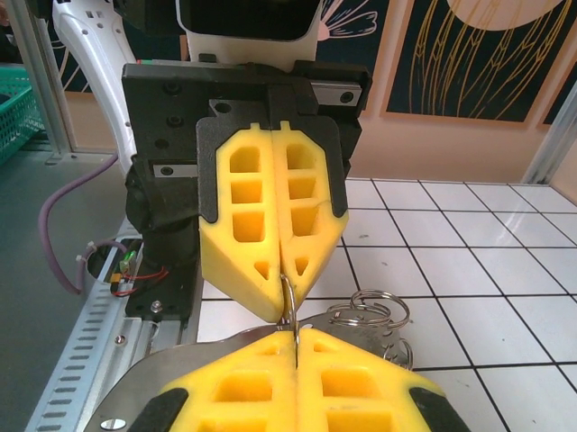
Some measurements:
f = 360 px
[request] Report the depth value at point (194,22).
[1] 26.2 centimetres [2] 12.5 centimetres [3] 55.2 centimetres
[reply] 2
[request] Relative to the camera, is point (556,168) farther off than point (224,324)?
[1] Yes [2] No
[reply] 1
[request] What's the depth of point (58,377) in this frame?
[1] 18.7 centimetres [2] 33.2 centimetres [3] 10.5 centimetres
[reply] 2
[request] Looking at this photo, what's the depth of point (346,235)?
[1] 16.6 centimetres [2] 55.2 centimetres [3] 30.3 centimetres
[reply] 2
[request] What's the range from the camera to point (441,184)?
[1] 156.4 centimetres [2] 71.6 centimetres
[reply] 2
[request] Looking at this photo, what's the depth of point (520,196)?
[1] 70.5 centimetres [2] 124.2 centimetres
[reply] 1
